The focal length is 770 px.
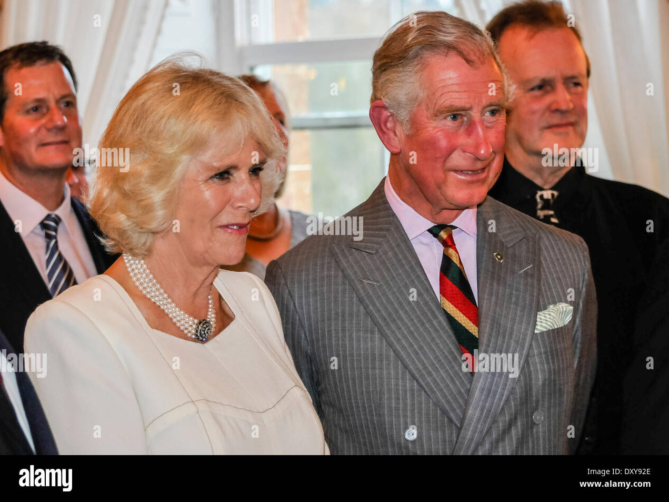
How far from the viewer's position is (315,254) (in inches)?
77.6

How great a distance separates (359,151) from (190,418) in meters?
2.99

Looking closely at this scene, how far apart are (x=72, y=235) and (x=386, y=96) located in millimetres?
1419

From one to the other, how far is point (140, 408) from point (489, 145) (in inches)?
38.5

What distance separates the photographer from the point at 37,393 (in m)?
1.52

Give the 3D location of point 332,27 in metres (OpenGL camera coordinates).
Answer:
(-0.01, 1.27, -4.38)

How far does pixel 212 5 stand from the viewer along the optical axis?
14.8 feet

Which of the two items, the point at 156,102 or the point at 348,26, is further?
the point at 348,26

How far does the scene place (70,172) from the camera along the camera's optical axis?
3.39 meters

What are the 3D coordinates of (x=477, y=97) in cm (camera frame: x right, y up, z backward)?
(34, 36, -182)

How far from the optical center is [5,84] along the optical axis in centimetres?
278

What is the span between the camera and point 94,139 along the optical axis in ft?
13.2

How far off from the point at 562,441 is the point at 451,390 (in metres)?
0.32

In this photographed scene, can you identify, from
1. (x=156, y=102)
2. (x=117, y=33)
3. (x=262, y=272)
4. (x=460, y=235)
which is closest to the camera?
(x=156, y=102)

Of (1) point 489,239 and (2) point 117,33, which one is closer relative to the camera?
(1) point 489,239

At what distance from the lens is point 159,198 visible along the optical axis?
170 cm

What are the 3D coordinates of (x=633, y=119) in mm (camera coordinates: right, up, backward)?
(1413, 619, -3638)

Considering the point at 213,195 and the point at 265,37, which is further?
the point at 265,37

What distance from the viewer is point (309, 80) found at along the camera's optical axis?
4.42 meters

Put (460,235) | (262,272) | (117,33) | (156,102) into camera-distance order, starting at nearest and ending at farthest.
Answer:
1. (156,102)
2. (460,235)
3. (262,272)
4. (117,33)

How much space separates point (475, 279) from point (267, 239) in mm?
1365

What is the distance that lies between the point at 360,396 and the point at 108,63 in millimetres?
2927

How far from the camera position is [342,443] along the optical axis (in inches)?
72.8
